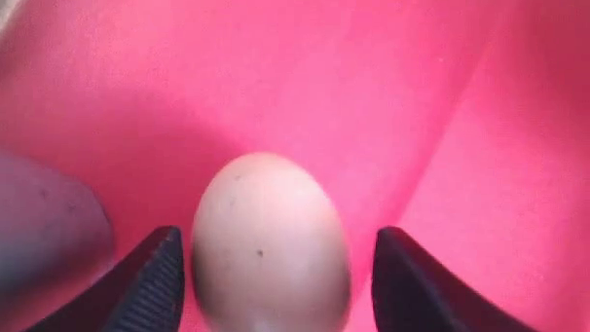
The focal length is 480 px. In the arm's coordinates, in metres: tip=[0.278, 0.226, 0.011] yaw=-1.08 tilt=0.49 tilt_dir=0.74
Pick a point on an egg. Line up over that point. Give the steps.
Egg: pixel (271, 266)
Spot straight below the gripper: (282, 263)
Error right in the image ≈ -0.001 m
Error up in the image ≈ 0.002 m
Image right, in the arm's axes = (cos(yaw), sin(yaw)) = (cos(-1.08), sin(-1.08)) = (0.471, -0.882)
Image up, in the arm's axes = (-sin(yaw), cos(yaw)) = (0.882, 0.471)
Move = error right × image right + error up × image up = -0.001 × (0.471, -0.882) + 0.002 × (0.882, 0.471) = (0.001, 0.002) m
Goal = tip + move = (0.278, 0.226) + (0.001, 0.002) = (0.279, 0.228) m
Distance to move = √(0.001² + 0.002²) = 0.002 m
Lined up already (within 0.02 m)? 0.002 < 0.02, so yes
